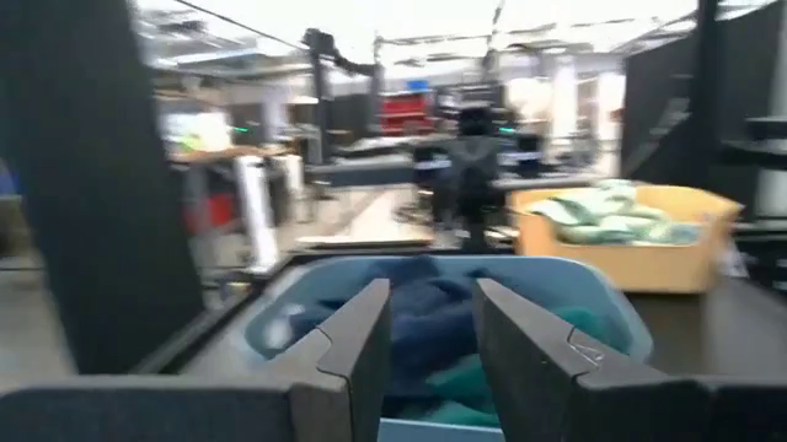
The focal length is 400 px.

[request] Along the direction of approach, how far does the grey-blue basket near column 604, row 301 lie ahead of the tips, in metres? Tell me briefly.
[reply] Looks like 0.17 metres.
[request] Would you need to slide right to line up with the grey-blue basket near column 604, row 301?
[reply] Yes
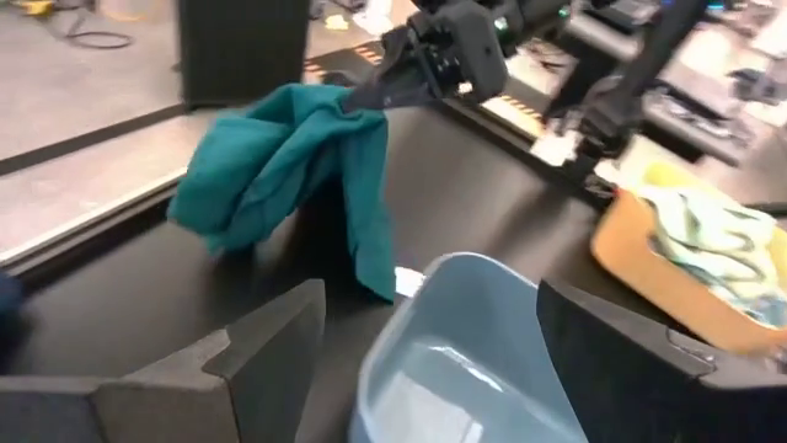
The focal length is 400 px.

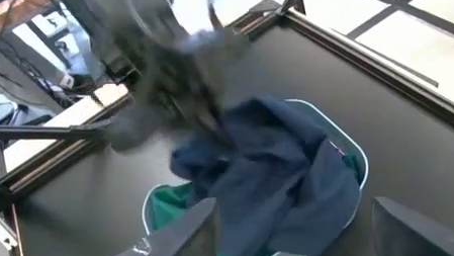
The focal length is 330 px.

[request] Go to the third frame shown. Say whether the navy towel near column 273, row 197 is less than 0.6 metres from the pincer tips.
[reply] Yes
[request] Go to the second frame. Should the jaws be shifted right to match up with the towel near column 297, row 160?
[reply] No
